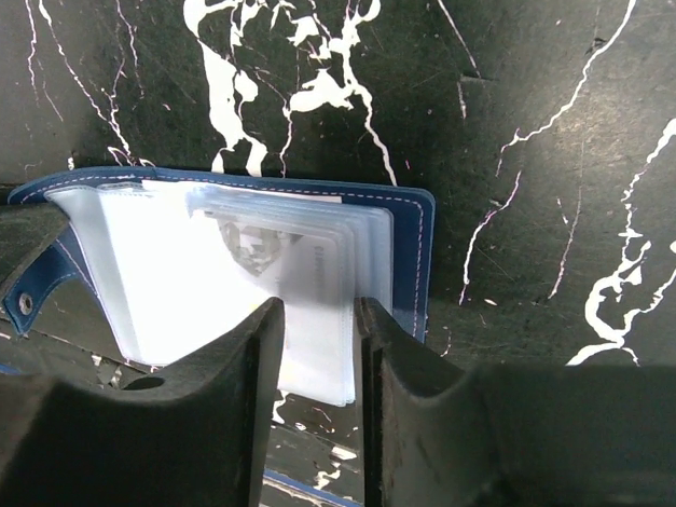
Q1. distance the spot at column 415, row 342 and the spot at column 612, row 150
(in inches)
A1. around 2.8 inches

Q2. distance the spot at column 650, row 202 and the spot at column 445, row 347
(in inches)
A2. around 3.4 inches

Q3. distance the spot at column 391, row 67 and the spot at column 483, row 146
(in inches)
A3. around 1.3 inches

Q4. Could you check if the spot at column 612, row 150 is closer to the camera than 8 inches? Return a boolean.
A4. true

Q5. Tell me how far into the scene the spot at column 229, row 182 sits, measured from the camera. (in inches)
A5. around 5.9 inches

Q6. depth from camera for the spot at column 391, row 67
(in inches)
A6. around 4.4 inches

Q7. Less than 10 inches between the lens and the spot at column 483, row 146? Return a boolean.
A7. true

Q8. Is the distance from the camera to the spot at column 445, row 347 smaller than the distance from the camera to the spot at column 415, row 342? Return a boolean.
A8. false

